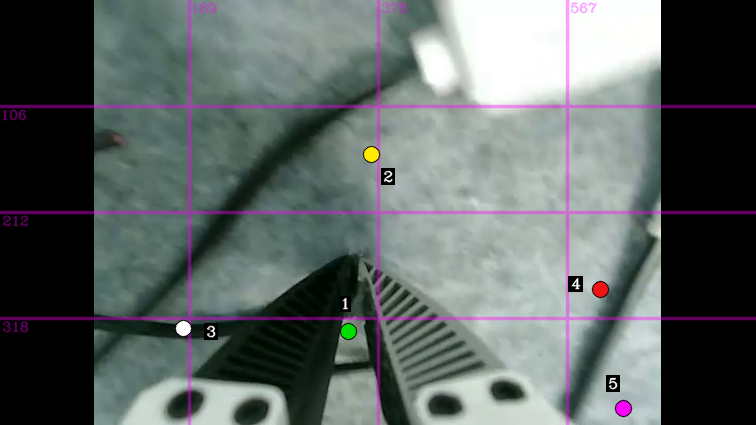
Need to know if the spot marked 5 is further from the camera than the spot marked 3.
No
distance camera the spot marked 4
Roughly 12.7cm
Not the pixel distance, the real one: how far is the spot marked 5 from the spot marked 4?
Roughly 4.5cm
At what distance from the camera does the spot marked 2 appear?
Roughly 13.2cm
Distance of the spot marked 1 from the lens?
Roughly 15.1cm
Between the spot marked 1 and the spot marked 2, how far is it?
Roughly 6.7cm
